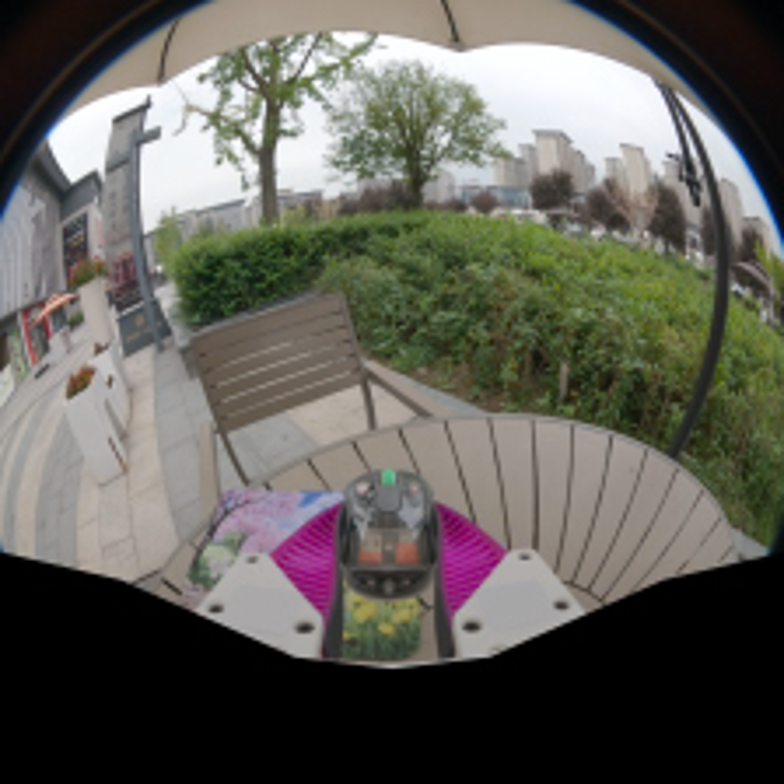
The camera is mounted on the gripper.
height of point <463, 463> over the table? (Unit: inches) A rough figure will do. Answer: 0
